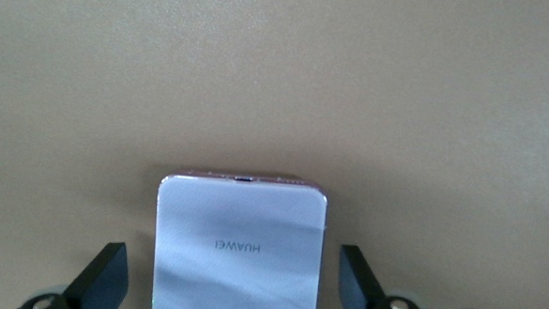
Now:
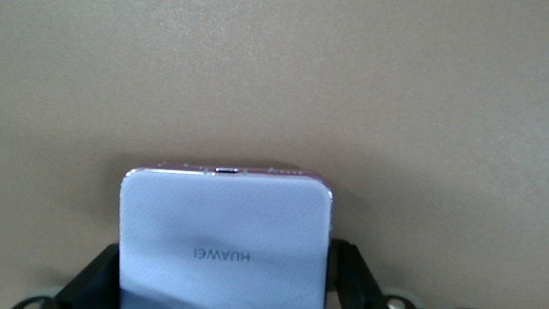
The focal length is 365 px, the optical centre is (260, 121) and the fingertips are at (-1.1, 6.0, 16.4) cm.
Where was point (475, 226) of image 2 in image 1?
[463, 227]
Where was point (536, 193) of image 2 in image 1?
[523, 195]
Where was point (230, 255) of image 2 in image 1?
[244, 247]
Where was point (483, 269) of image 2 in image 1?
[471, 265]
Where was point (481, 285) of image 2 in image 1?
[470, 279]
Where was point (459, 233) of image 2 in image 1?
[448, 233]
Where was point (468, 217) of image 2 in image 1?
[456, 218]
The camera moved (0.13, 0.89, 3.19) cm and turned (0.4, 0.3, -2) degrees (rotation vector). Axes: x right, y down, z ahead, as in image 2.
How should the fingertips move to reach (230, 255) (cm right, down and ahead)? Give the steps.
Match in image 1: (244, 247)
Lens distortion: small, but there's too little parallax to triangulate reliably
Estimated depth: about 12.5 cm
Right of the camera = (x - centre x) * depth / focal length = (230 - 260) * 12.5 / 365 = -1.0 cm
Down from the camera = (y - centre y) * depth / focal length = (255 - 121) * 12.5 / 365 = 4.6 cm
From the fingertips = (right, down, depth) - fingertips = (-1.0, 4.6, 12.5) - (-1.1, 6.0, 16.4) = (0.1, -1.4, -3.9) cm
Would the fingertips close on that exact spot? maybe
